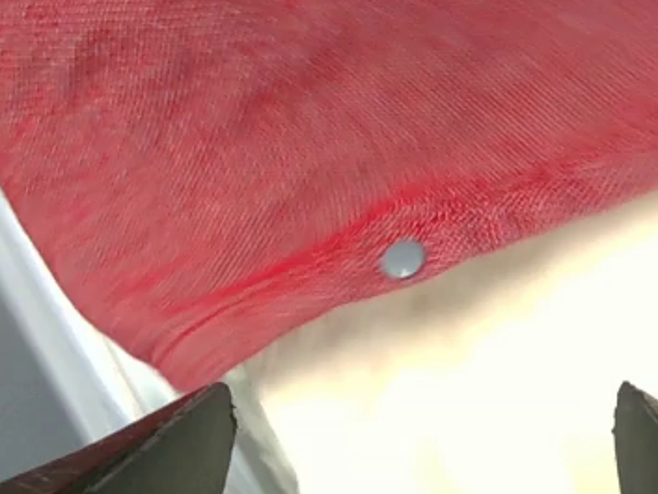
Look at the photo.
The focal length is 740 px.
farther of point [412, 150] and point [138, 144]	point [138, 144]
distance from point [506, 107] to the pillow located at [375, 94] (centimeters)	3.9
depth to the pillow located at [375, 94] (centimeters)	21.7
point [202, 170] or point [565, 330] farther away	point [202, 170]
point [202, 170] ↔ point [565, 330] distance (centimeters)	12.1
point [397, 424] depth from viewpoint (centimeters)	23.1
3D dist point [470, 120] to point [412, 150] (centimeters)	1.9
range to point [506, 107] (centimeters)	19.9
